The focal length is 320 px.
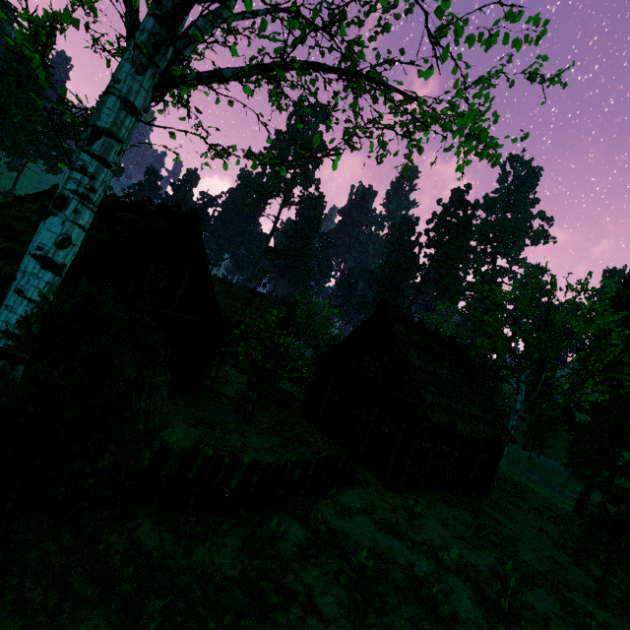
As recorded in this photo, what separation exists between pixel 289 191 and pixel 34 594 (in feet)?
229

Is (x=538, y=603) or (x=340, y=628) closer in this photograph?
(x=340, y=628)

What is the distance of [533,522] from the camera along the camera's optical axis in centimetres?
1575

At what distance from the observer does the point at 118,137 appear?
5.08 metres

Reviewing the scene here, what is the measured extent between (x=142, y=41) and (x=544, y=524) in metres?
23.7

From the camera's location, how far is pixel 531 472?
35.2 meters

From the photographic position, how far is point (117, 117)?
4996mm

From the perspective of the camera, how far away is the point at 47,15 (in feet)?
16.0

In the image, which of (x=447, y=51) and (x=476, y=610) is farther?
(x=476, y=610)

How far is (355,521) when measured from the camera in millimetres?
9570

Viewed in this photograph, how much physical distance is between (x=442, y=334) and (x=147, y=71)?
803 inches

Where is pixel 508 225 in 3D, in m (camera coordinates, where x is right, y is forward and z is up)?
(34.54, 56.25, 15.91)

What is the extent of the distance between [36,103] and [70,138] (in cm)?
615

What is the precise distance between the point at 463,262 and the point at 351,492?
5795cm

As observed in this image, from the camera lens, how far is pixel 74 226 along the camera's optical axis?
490 cm

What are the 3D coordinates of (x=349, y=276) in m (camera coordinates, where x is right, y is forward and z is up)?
(8.21, 74.00, 9.13)

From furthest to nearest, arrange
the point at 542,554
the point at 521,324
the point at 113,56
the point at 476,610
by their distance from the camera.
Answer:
the point at 521,324, the point at 542,554, the point at 113,56, the point at 476,610

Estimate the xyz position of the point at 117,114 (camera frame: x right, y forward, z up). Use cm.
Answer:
(-313, 500, 318)

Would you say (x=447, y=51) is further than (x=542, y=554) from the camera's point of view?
No

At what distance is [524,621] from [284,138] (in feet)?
254

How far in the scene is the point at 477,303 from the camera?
5953cm

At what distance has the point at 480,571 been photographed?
931cm

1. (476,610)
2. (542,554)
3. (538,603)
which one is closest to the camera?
(476,610)
